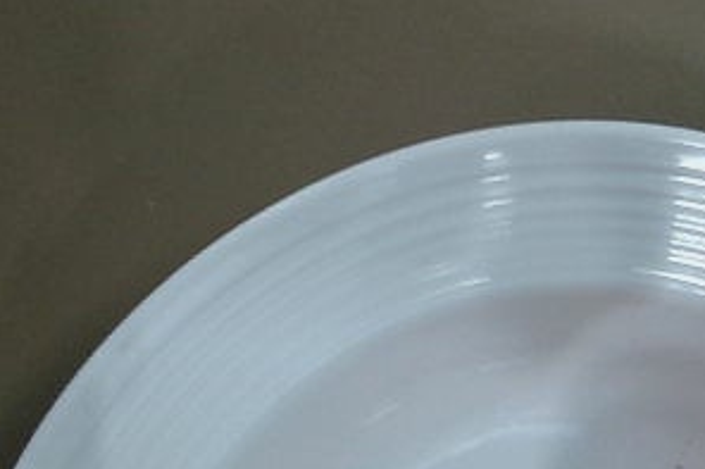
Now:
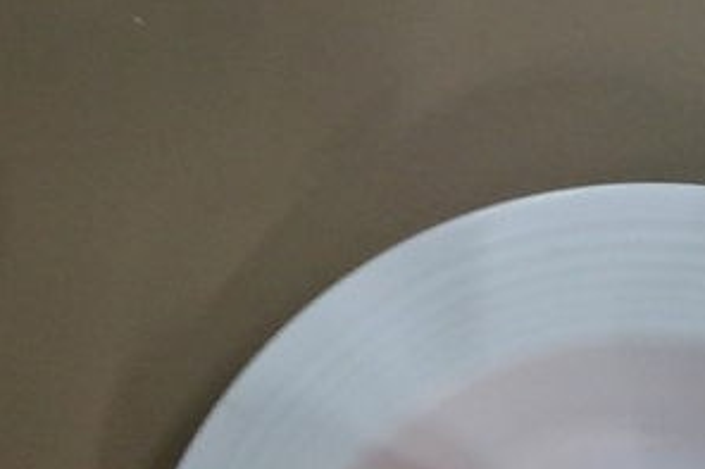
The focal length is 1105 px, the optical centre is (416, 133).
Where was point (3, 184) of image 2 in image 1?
out of view
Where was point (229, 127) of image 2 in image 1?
out of view
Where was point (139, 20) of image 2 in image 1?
out of view
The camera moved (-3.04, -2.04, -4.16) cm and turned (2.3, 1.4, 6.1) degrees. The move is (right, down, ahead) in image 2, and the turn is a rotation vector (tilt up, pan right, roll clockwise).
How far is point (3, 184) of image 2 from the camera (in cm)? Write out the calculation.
Same point in image 1: out of view, so can't triangulate
Depth by eye ≈ 25.7 cm
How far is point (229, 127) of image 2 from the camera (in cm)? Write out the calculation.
Same point in image 1: out of view, so can't triangulate
Depth by eye ≈ 26.3 cm
